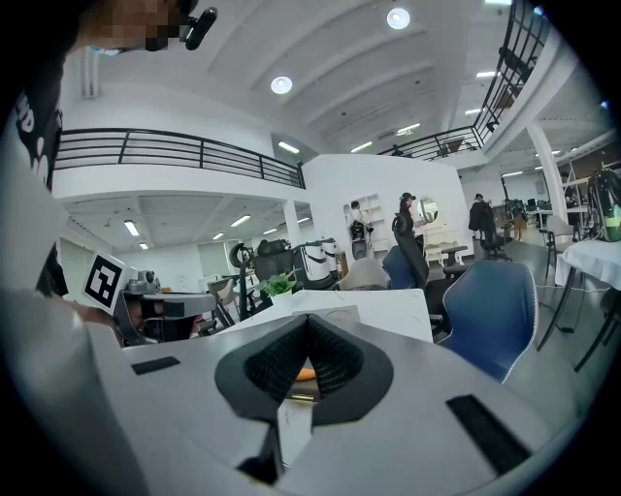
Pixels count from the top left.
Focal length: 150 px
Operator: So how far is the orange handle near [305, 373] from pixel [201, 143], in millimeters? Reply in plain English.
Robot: The direct distance between the orange handle near [305, 373] and pixel [201, 143] works out to 3861 mm.
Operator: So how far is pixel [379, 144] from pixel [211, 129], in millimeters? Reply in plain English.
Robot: The direct distance between pixel [379, 144] and pixel [211, 129] works out to 6995 mm.
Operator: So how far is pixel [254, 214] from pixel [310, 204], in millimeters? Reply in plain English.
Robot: The direct distance between pixel [254, 214] and pixel [310, 204] works out to 2095 mm.
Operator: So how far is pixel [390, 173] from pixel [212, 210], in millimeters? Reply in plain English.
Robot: The direct distance between pixel [390, 173] and pixel [212, 210] works out to 4711 mm.
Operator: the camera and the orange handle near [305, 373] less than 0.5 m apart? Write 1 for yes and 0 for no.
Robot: 1
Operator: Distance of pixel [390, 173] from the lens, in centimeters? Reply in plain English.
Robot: Along the camera's viewing axis, pixel [390, 173] is 294 cm out.
